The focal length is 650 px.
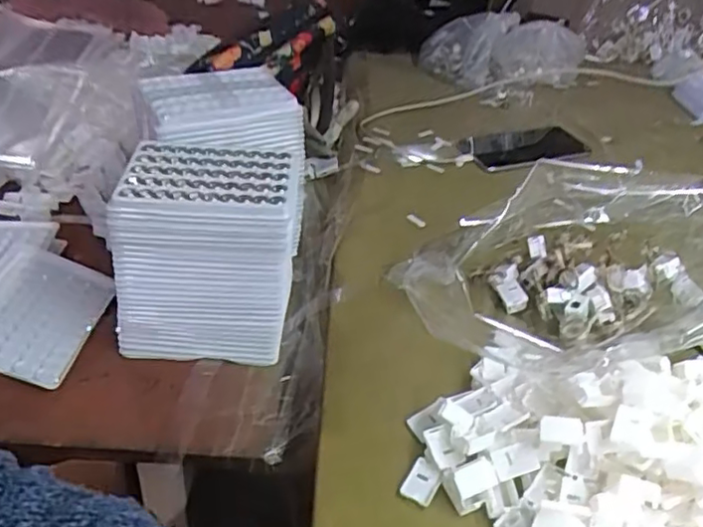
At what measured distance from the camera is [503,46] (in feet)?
3.198

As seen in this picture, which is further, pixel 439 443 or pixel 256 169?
pixel 256 169

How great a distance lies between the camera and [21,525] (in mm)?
293

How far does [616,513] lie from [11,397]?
1.438 ft

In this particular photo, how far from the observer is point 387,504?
39.5 cm

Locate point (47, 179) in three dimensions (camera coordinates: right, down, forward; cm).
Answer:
(-32.5, -9.0, 70.9)

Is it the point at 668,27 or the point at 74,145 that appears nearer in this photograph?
the point at 74,145

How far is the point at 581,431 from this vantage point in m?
0.382

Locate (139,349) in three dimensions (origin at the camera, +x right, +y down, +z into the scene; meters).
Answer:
(-0.171, 0.070, 0.532)

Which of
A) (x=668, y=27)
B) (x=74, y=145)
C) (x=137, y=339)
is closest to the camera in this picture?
(x=137, y=339)

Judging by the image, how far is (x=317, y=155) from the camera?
0.739 metres

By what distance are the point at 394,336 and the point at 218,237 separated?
5.95 inches

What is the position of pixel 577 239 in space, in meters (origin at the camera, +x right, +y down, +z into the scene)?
(0.191, -0.021, 0.540)

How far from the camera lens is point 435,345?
490 mm

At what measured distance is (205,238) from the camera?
18.42 inches

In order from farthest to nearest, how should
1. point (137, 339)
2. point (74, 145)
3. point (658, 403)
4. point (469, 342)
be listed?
1. point (74, 145)
2. point (137, 339)
3. point (469, 342)
4. point (658, 403)

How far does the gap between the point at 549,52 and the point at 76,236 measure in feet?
2.361

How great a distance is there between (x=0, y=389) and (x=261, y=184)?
0.254 metres

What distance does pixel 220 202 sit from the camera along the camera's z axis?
0.459 meters

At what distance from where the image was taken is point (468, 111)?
0.904 meters

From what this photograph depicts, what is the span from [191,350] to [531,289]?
11.49 inches

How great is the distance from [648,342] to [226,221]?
318mm
